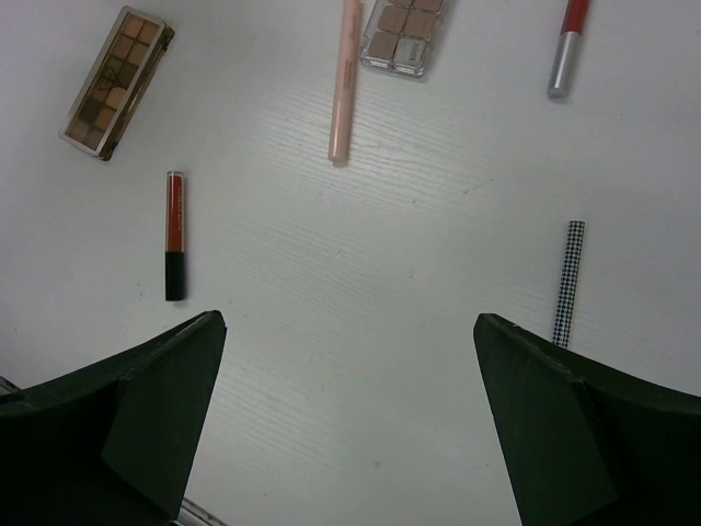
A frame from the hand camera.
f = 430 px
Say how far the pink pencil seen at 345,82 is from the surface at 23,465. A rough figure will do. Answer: 12 inches.
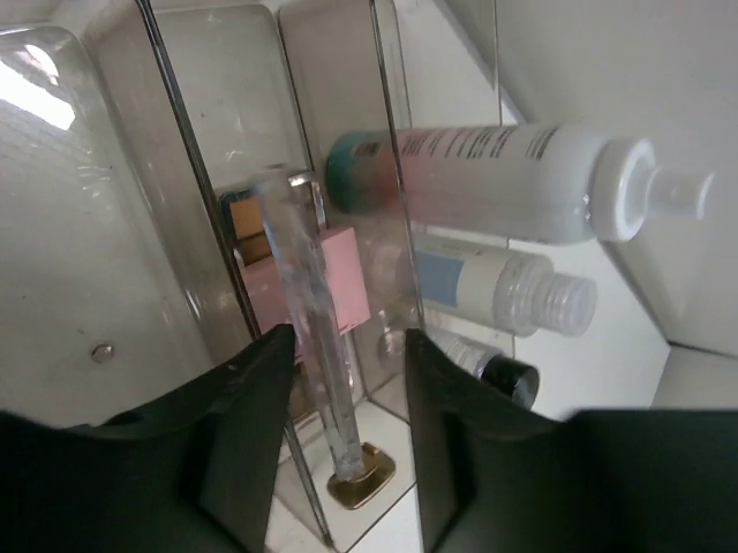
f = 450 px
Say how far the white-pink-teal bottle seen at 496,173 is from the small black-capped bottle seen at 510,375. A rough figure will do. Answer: 4 inches.
